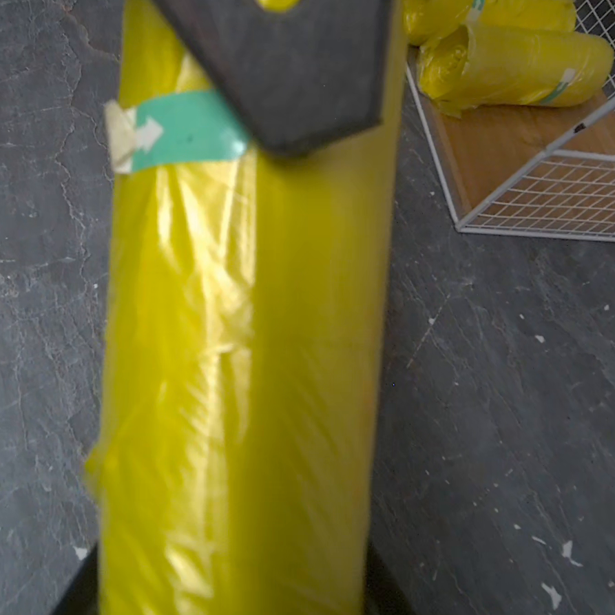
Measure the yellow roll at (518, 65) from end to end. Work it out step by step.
Real size ≈ 14.5 cm
Opposite edges: (419, 73), (612, 58)
Apparent size = √((612 - 419)² + (73 - 58)²) = 194 px
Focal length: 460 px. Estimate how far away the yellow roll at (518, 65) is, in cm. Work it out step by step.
Distance from the camera = focal length × real size / apparent size = 460 × 14.5 / 194 = 34.4 cm
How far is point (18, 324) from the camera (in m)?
0.227
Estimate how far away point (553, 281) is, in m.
0.322
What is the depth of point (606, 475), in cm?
26.9
